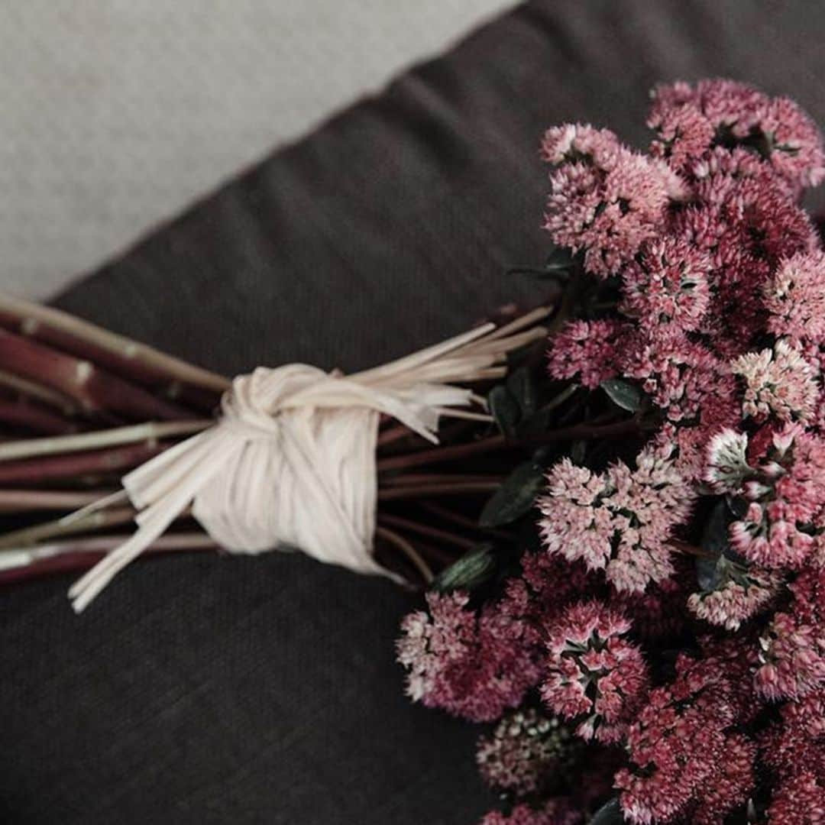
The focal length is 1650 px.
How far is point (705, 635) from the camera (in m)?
0.537
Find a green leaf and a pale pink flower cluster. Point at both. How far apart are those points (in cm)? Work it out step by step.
Green leaf: pixel (513, 496), depth ≈ 58.0 cm
Pale pink flower cluster: pixel (617, 517), depth ≈ 51.9 cm
Difference across the image ≈ 2.9 cm
Depth difference = 58.0 − 51.9 = 6.1 cm
Total distance = √(difference across the image² + depth difference²) = √(2.9² + 6.1²) = 6.8 cm
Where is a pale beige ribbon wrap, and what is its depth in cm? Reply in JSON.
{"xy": [300, 454], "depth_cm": 65.4}
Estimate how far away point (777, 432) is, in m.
0.501
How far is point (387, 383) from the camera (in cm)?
65.8
